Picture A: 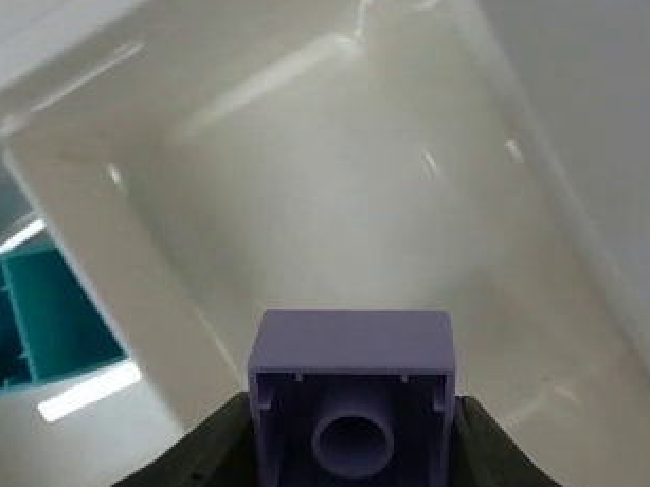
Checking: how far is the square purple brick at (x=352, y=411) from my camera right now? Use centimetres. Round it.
13

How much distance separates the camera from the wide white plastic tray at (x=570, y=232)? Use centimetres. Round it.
15

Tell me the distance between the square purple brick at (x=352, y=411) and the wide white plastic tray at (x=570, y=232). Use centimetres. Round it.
5

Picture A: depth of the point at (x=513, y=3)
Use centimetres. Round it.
23

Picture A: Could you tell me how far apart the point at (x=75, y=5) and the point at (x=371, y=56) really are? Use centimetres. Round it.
10

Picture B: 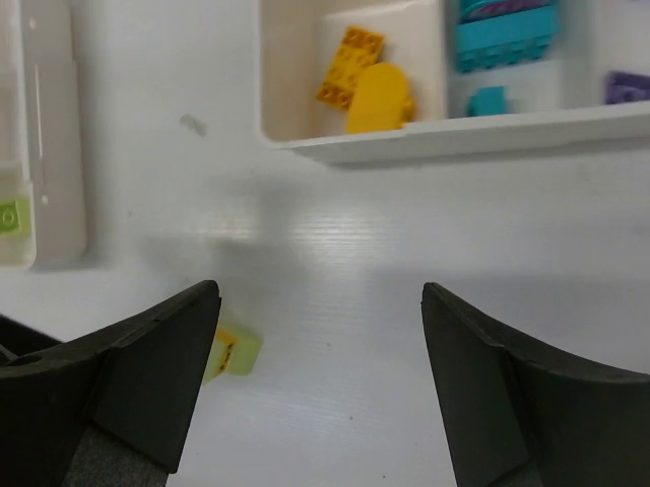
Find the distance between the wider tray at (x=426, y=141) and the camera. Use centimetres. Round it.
25

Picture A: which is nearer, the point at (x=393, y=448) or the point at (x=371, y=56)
point at (x=393, y=448)

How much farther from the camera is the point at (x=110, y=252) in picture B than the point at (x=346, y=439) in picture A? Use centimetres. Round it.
24

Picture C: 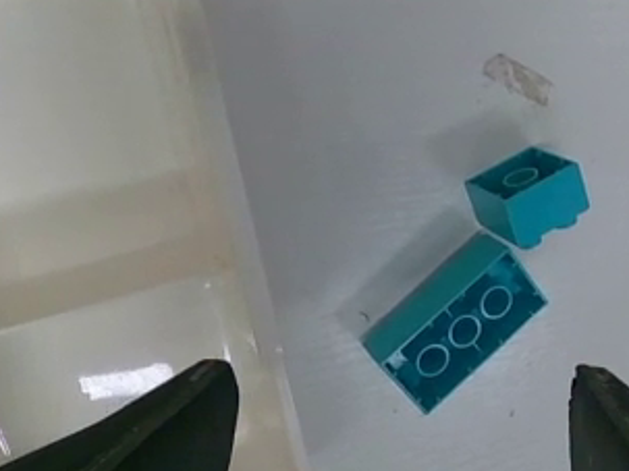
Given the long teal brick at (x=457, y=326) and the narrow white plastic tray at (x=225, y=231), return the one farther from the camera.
long teal brick

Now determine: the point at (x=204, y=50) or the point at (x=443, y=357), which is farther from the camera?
point at (x=443, y=357)

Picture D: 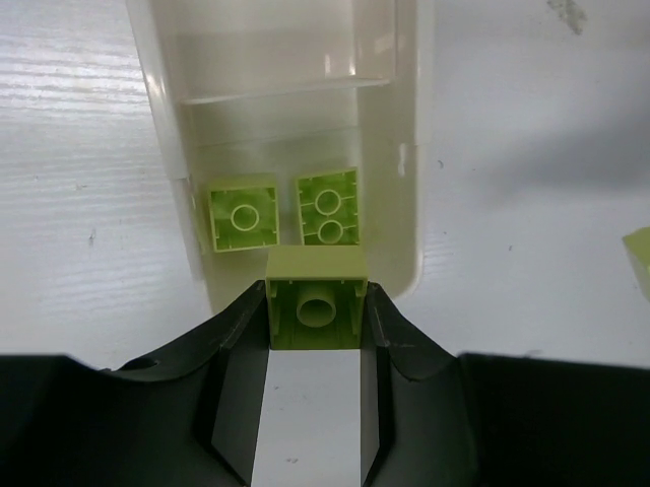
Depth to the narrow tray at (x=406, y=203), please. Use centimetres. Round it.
18

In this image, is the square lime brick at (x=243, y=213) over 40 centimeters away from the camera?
no

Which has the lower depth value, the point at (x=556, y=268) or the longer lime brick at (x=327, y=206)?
longer lime brick at (x=327, y=206)

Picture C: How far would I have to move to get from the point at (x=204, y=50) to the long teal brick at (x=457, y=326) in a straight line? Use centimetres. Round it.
14

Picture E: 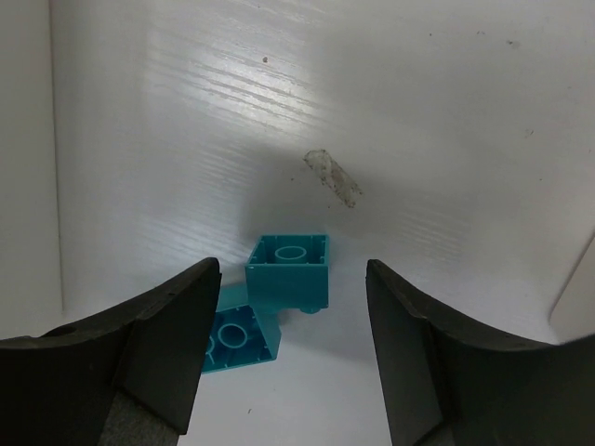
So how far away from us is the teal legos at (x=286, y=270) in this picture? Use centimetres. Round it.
14

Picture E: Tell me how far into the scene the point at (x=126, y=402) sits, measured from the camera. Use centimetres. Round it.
8

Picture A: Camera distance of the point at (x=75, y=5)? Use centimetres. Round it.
14

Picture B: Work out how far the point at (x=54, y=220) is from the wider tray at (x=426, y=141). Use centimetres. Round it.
32

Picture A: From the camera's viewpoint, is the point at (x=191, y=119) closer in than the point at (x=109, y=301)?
no

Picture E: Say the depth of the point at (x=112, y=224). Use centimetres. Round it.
17

